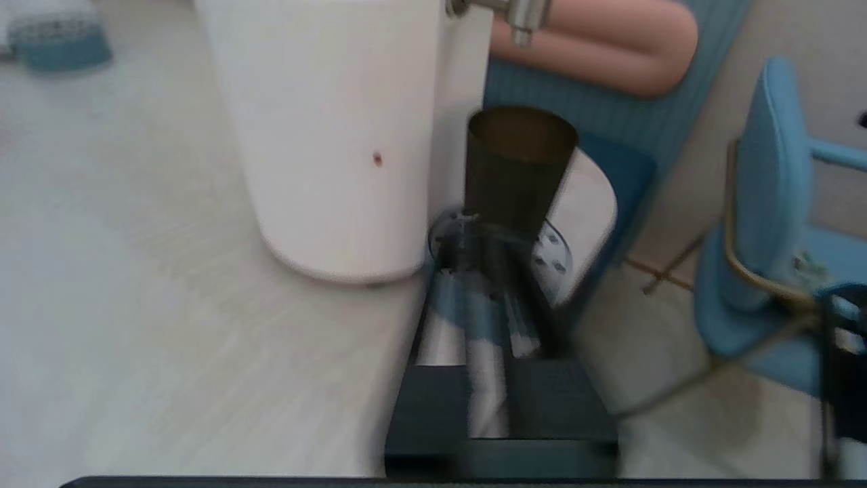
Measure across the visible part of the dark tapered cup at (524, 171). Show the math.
Physical span ~ 6.8 cm
Edges: (466, 146), (559, 187)
Apparent span = sqrt((559 - 466)**2 + (187 - 146)**2) = 102 px
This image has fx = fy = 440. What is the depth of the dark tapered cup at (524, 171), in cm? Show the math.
Depth = focal length * physical span / apparent span = 440 * 6.8 / 102 = 29.3 cm
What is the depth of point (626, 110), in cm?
118.9
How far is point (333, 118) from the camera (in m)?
0.280
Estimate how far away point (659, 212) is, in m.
1.341
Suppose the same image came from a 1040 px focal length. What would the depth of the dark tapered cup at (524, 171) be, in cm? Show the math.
Depth = focal length * physical span / apparent span = 1040 * 6.8 / 102 = 69.3 cm
